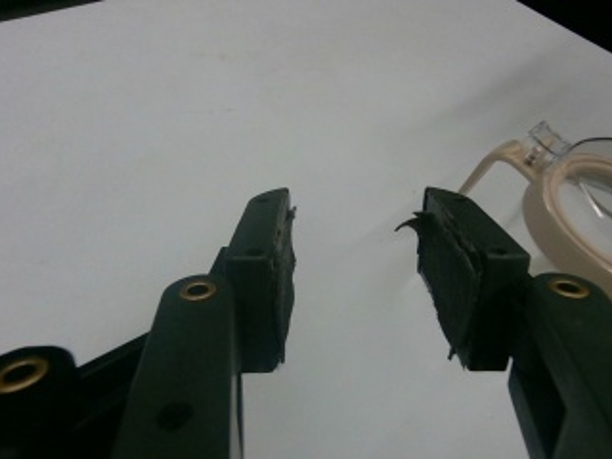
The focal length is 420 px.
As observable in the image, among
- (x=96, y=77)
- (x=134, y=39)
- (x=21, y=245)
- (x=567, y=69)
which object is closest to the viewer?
(x=21, y=245)

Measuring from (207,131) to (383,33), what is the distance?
24.9 centimetres

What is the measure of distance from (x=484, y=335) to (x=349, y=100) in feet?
1.023

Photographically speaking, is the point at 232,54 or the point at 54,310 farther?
the point at 232,54

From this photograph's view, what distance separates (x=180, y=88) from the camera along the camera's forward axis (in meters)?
0.332

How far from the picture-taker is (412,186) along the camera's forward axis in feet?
1.014

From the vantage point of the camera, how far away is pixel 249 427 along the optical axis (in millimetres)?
195

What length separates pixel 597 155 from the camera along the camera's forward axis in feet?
0.685

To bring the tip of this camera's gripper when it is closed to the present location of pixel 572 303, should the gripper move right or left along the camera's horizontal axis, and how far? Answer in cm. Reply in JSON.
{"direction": "right", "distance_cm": 2.9}

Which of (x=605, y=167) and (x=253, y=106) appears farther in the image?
(x=253, y=106)

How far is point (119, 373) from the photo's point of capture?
69 millimetres

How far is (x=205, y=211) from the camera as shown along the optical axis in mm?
265

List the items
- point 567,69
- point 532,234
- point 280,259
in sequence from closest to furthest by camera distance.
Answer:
point 280,259 < point 532,234 < point 567,69

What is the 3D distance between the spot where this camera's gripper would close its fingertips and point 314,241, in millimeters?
154

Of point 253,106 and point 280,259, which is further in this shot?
point 253,106

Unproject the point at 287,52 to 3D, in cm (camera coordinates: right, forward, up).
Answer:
(-1.7, 38.9, 16.5)

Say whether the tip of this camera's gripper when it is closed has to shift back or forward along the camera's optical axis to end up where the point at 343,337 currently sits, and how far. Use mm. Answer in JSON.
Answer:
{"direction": "forward", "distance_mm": 119}

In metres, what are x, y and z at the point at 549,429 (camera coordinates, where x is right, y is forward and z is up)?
(0.038, 0.063, -0.032)

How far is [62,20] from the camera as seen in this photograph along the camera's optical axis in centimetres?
36.0

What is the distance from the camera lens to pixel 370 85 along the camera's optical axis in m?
0.379

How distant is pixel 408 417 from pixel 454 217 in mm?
157

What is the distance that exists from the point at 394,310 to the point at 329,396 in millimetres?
65

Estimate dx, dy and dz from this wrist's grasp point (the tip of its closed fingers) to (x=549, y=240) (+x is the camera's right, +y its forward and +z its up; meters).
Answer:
(0.096, 0.073, -0.003)

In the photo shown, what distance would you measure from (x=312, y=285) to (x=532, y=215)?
12.4 cm

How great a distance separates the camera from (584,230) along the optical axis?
186 millimetres

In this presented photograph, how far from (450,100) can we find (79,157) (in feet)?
1.033

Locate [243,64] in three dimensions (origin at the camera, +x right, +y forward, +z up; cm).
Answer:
(-5.4, 36.6, 14.5)
